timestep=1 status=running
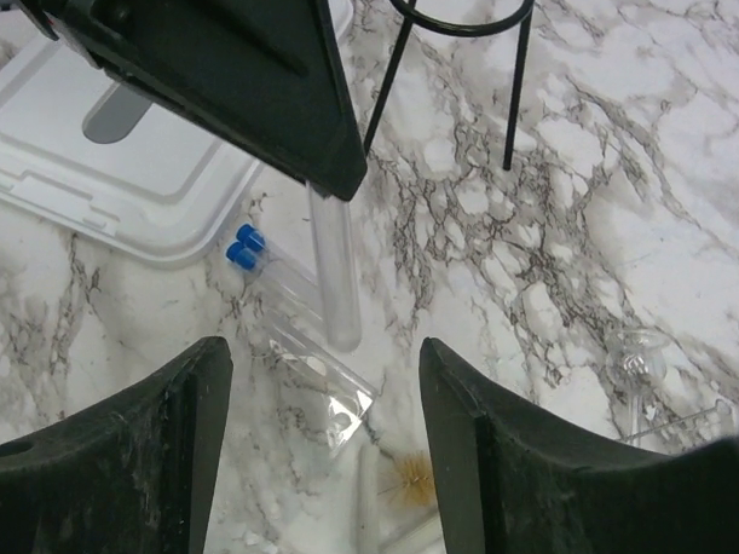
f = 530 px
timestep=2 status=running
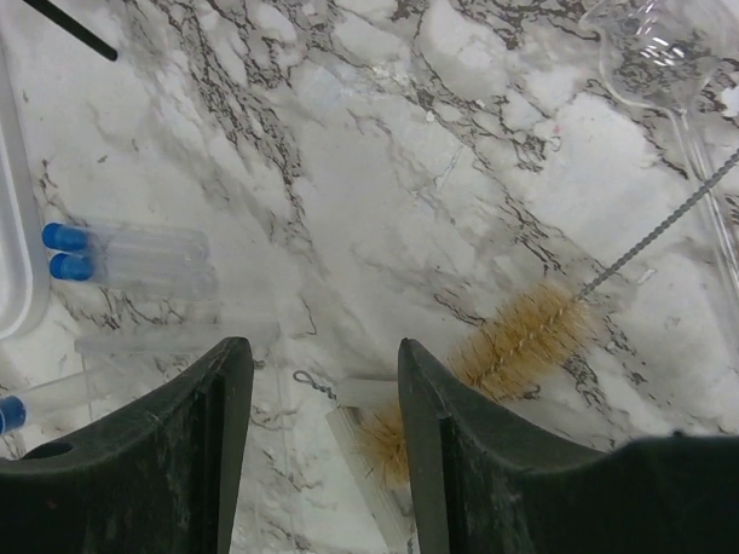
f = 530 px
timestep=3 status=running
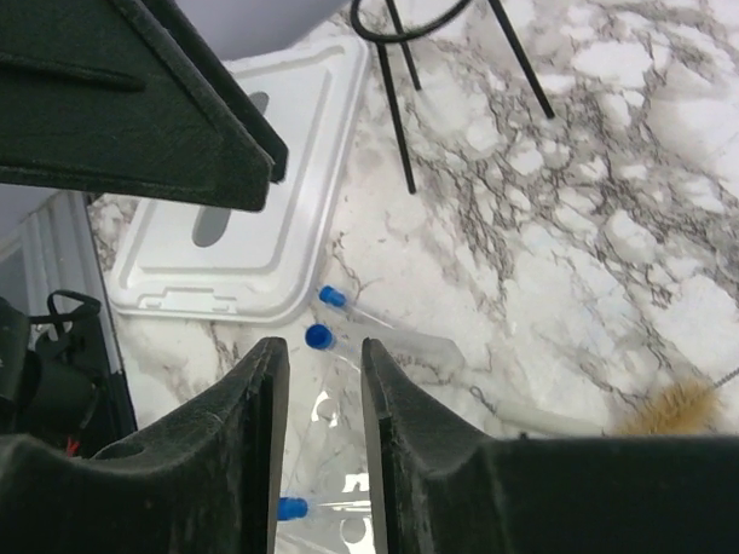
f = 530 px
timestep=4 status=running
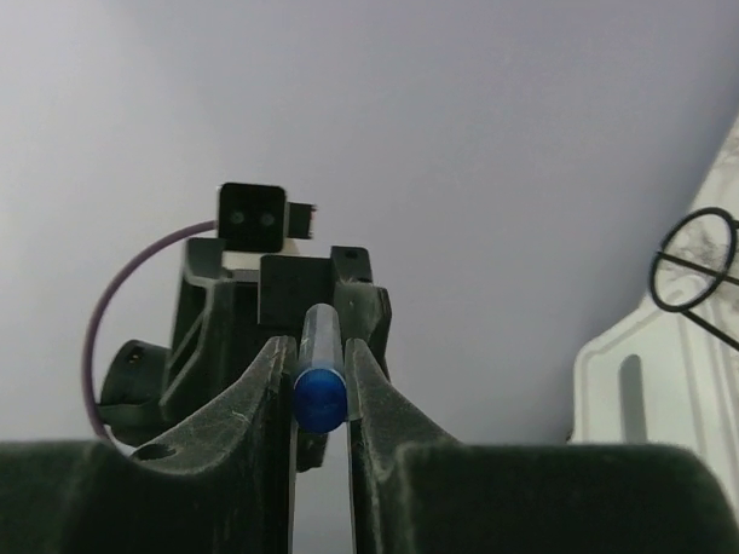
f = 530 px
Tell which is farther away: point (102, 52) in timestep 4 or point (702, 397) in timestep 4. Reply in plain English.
It's point (102, 52) in timestep 4.
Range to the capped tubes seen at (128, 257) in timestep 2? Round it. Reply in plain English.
The camera is 23 centimeters from the capped tubes seen at (128, 257) in timestep 2.
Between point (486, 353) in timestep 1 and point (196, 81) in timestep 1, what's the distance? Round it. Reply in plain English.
approx 25 centimeters
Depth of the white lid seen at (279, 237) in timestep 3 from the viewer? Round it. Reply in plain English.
That's 42 centimeters.
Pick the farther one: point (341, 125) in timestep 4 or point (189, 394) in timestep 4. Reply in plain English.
Point (341, 125) in timestep 4 lies farther out.
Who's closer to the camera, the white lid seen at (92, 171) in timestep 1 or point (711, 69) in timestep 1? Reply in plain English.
Closer: the white lid seen at (92, 171) in timestep 1
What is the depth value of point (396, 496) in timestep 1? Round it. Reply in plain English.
The camera is 28 centimeters from point (396, 496) in timestep 1.
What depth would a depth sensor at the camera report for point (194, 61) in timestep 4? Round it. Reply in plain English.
62 centimeters, roughly.
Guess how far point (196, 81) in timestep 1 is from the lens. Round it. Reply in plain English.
Its depth is about 12 centimeters.
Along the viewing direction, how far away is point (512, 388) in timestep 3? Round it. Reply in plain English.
Roughly 31 centimeters from the viewpoint.
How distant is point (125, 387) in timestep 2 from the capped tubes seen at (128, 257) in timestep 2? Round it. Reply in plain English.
~6 centimeters
